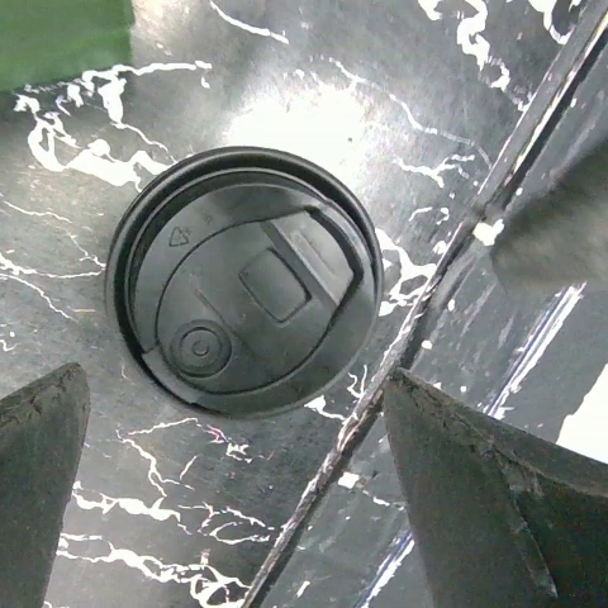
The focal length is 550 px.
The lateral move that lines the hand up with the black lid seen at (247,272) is 0.004 metres to the right.
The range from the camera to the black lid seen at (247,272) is 0.158 metres.
